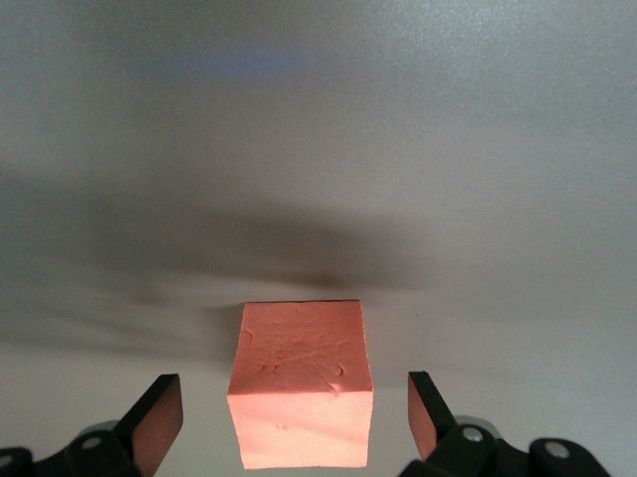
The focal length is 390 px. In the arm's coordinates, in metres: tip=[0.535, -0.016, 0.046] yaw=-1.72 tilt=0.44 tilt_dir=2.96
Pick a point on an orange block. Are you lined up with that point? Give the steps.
Orange block: pixel (304, 398)
Going straight down, the gripper lands at: (296, 368)
Offset right in the picture ≈ 0.004 m
Offset up in the picture ≈ -0.006 m
Picture right, in the arm's axes = (cos(yaw), sin(yaw)) = (cos(-1.72), sin(-1.72)) = (-0.149, -0.989)
Picture up, in the arm's axes = (-sin(yaw), cos(yaw)) = (0.989, -0.149)
Move = offset right * picture right + offset up * picture up = 0.004 * (-0.149, -0.989) + (-0.006) * (0.989, -0.149) = (-0.007, -0.003) m
Goal = tip + move = (0.535, -0.016) + (-0.007, -0.003) = (0.528, -0.019) m
Length of the move = sqrt((-0.007)^2 + (-0.003)^2) = 0.008 m
Lined up (within 0.02 m)? 0.008 < 0.02, so yes
